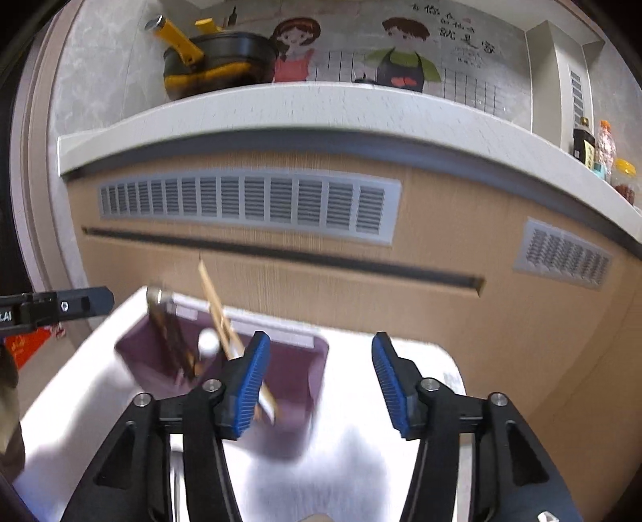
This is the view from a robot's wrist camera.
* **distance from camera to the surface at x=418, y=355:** 13 inches.
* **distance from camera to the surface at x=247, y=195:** 12 inches.
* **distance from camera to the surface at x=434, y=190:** 10 inches.
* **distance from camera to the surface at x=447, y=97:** 23 inches.
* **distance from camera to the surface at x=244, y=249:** 14 inches.
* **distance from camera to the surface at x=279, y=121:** 9 inches.
